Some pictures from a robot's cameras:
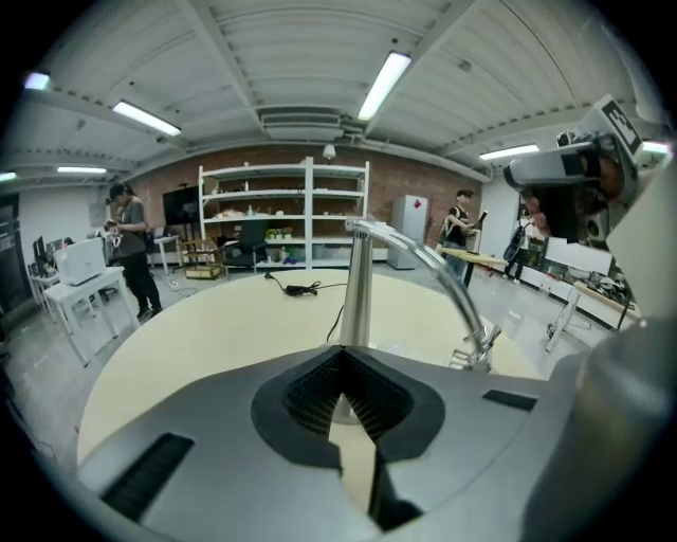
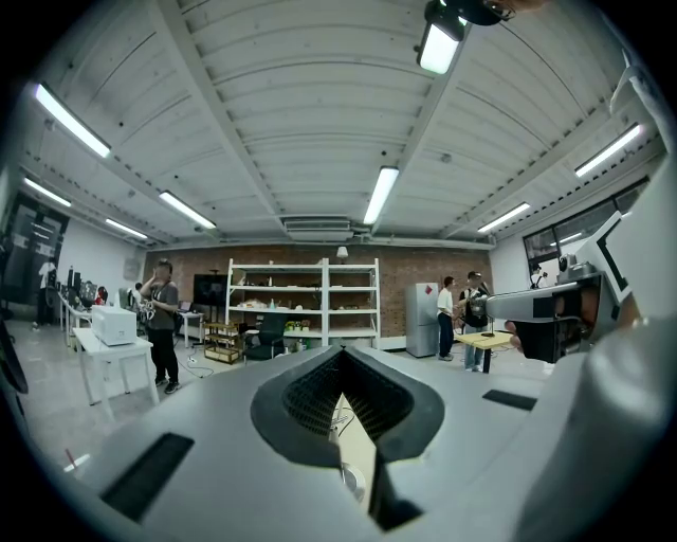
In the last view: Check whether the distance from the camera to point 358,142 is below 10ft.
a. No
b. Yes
b

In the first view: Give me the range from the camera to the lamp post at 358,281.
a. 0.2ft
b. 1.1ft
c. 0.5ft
c

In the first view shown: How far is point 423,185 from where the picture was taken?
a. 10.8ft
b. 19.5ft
a

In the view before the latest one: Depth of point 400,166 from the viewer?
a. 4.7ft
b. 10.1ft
b

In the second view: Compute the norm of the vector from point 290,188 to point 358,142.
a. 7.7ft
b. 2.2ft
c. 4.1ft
c

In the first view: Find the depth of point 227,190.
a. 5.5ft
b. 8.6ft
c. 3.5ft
b

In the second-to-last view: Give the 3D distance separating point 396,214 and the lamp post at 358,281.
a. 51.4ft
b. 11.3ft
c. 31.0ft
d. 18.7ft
b

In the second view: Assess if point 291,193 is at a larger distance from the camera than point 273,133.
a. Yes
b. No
a

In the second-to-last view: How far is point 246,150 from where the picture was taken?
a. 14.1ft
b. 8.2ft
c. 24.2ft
b

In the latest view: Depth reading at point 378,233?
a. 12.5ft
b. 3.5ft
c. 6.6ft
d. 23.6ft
a

